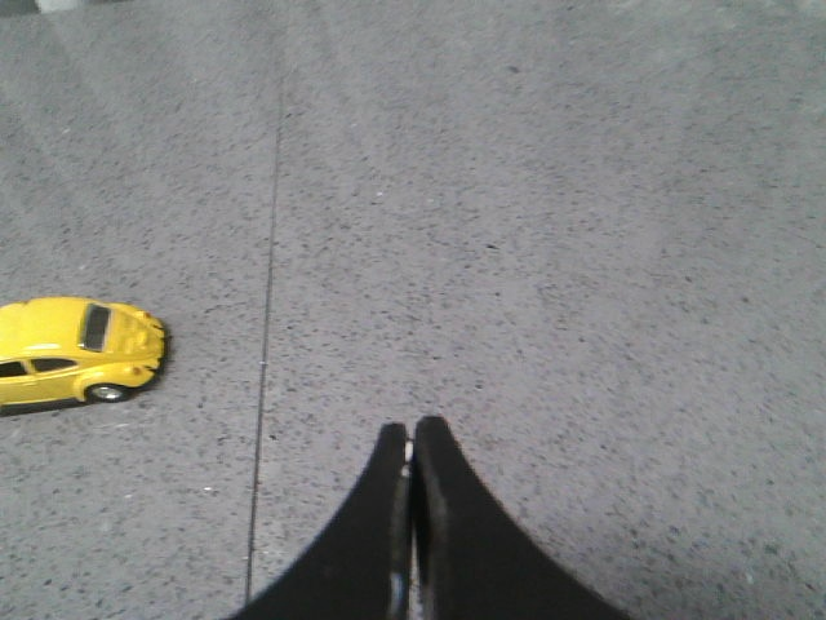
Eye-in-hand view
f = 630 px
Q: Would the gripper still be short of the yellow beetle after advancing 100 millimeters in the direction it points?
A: Yes
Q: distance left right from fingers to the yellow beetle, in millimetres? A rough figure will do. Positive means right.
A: -158
